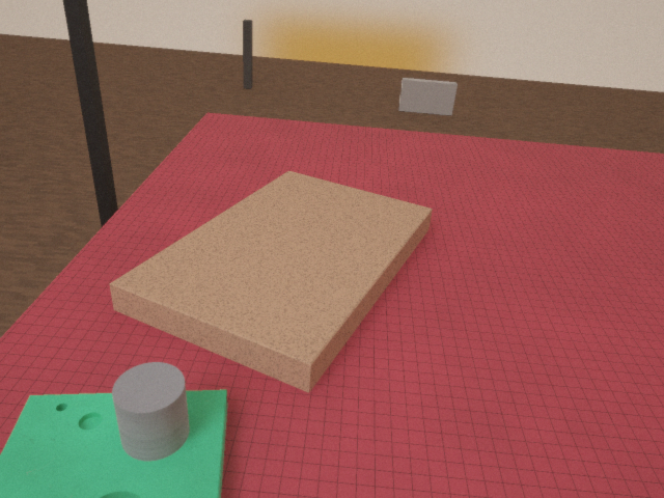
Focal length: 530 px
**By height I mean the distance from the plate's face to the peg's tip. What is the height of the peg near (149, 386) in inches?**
1

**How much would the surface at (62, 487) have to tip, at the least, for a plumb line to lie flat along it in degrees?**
90

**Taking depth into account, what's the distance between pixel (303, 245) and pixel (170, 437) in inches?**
7

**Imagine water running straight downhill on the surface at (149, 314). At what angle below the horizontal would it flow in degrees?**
90

